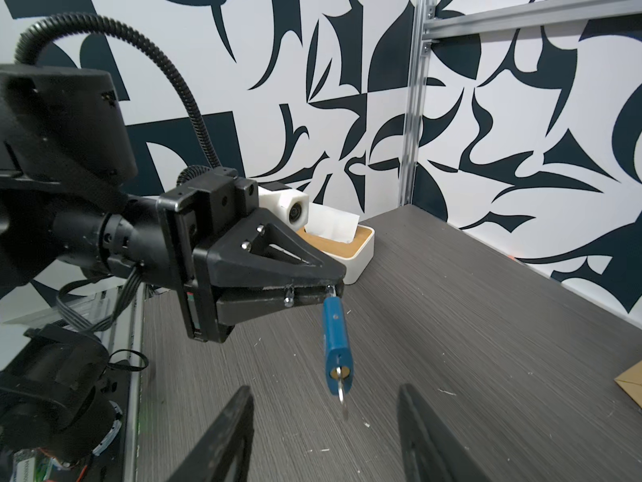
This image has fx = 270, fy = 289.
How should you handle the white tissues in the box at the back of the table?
Pinch gently and pull slowly to avoid tearing.
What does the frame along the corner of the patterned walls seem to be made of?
It seems to be made of silvery metal, probably aluminium.
Is the point at (42, 337) nearer to the point the photo was taken from than the point at (279, 101)? True or false?
True
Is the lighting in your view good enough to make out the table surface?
Yes, the scene is evenly lit and the table surface is clearly visible.
Does the point at (431, 306) lie farther from the camera than the spot at (336, 333)? True or false?
True
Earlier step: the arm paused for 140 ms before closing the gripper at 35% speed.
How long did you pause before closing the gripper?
You told me the pause was 140 ms.
Need depth of the point at (267, 468) from the camera.
Around 0.303 m
Depth check: which is nearer the camera, the point at (109, 258) or the point at (616, 353)?
The point at (109, 258)
